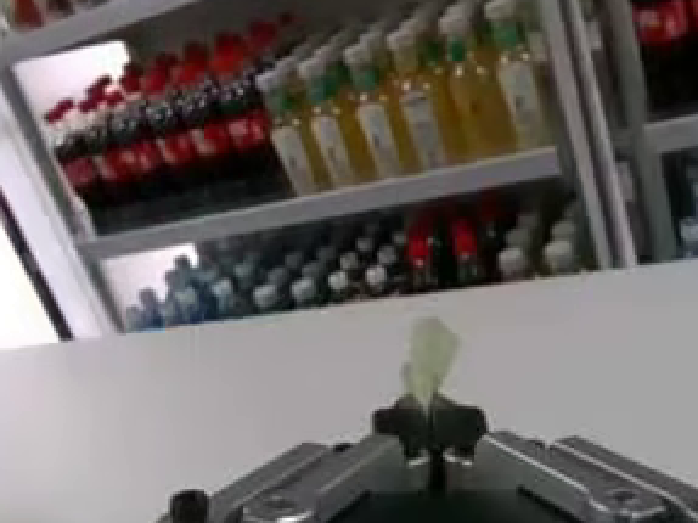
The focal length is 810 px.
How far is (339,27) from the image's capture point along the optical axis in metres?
1.342

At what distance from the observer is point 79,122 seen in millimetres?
1391

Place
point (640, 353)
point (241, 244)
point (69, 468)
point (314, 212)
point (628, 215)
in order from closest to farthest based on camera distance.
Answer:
1. point (640, 353)
2. point (69, 468)
3. point (628, 215)
4. point (314, 212)
5. point (241, 244)

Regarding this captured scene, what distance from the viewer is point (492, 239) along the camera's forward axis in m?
1.177

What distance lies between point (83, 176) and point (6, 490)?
90.9 cm

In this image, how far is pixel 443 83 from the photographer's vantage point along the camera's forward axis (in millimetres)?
1094

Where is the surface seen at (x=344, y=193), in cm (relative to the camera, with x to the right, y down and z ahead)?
(-0.5, -10.0, 118.7)

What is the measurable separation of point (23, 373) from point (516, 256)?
664 mm

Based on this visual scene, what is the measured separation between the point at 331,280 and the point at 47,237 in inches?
57.04

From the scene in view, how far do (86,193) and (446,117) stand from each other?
67.3 centimetres

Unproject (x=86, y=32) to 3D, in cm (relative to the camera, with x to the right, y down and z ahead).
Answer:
(-41.4, -36.3, 130.0)

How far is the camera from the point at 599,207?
3.159 feet

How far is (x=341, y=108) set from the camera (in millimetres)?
1165

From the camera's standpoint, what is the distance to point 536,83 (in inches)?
40.44

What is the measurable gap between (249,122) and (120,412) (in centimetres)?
69.5

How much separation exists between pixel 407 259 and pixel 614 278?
2.497 feet

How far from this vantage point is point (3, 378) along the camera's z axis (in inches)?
29.94

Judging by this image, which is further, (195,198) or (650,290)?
(195,198)

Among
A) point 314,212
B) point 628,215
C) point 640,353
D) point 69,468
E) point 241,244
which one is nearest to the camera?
point 640,353

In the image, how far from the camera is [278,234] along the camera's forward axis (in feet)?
5.019

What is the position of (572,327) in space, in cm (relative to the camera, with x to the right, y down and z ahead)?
(13.9, 4.1, 49.2)

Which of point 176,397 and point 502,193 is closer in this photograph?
point 176,397

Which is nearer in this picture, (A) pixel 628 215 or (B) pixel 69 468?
(B) pixel 69 468
